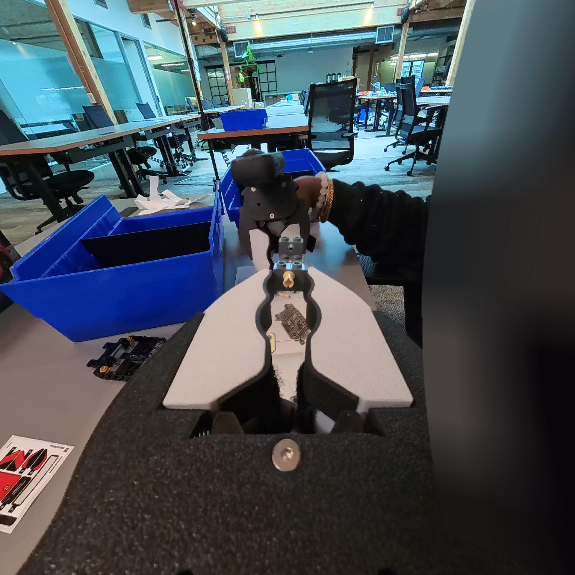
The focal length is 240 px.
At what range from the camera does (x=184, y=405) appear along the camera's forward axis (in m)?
0.064

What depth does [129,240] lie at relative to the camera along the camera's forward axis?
1.198 ft

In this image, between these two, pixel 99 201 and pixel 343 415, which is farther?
pixel 99 201

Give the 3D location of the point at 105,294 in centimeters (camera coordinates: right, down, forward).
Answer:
(-19.6, 0.7, 26.0)

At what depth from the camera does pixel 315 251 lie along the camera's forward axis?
43.7cm

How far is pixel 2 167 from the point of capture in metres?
2.002

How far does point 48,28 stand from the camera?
12.789ft

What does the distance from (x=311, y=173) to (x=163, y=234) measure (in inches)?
15.12

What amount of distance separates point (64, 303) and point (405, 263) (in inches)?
18.56

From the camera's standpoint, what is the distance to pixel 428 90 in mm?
4237

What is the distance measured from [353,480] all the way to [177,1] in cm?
600.4

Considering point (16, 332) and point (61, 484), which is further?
point (16, 332)

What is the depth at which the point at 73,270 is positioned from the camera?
0.326 m

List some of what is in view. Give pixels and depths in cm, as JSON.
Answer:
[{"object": "grey brick", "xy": [289, 267], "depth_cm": 13.2}]

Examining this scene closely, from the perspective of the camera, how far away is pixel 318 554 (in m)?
0.038

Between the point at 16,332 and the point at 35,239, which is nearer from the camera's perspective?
the point at 16,332

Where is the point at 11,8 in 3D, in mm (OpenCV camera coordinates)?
(-4022, -4065, 3512)

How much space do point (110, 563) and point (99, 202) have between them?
52.1 cm
